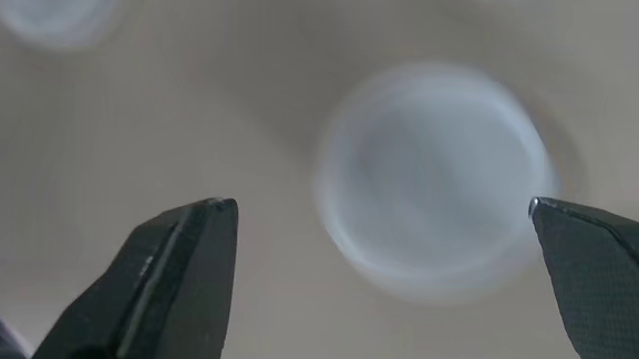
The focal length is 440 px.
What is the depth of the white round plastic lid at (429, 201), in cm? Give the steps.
Actual size ≈ 7.1 cm
Endpoints: (405, 296), (465, 69)
Apparent size = √((465 - 405)² + (296 - 69)²) = 235 px
Distance from the camera = focal length × actual size / apparent size = 440 × 7.1 / 235 = 13.3 cm
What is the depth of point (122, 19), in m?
0.187
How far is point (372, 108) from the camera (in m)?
0.139
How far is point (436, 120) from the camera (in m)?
0.130
